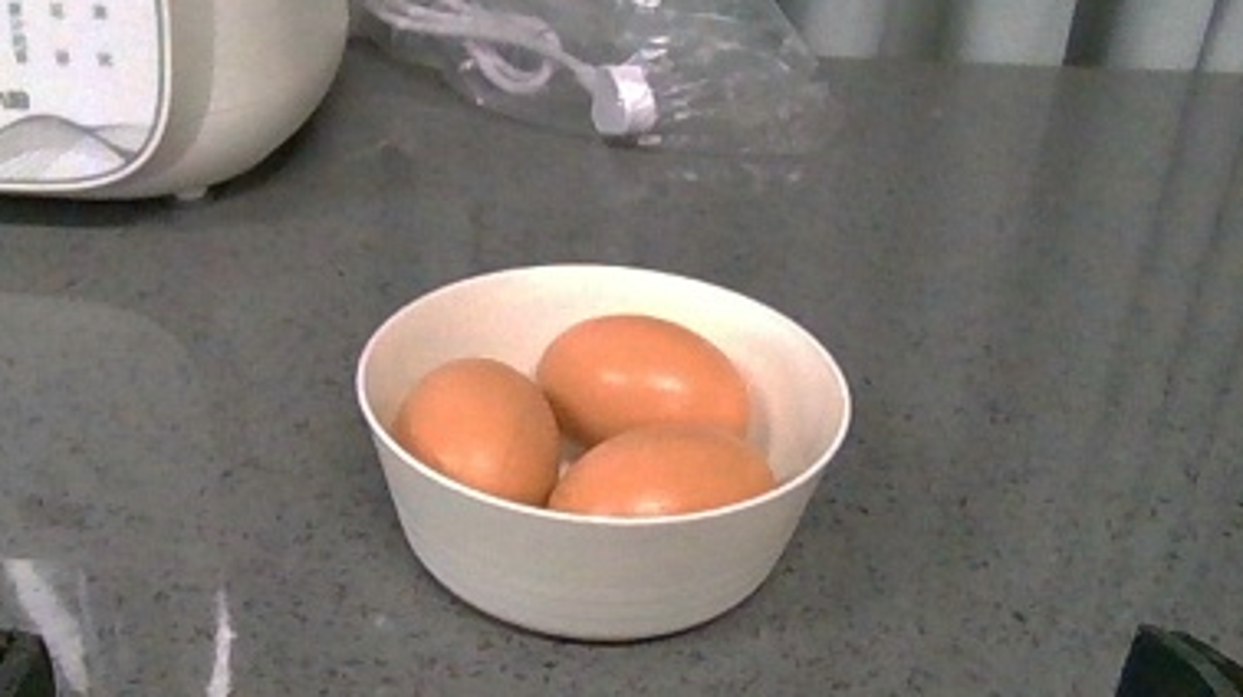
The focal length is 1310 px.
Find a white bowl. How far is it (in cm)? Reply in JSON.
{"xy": [606, 580], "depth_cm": 28.5}
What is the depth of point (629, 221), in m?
0.517
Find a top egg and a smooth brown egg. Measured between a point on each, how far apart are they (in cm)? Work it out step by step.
Top egg: pixel (616, 373), depth ≈ 33.9 cm
Smooth brown egg: pixel (475, 422), depth ≈ 31.2 cm
Gap in the image plane ≈ 3.9 cm
Depth gap = 33.9 − 31.2 = 2.7 cm
Straight-line distance = √(gap in the image plane² + depth gap²) = √(3.9² + 2.7²) = 4.7 cm
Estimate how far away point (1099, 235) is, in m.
0.511
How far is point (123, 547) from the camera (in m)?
0.335
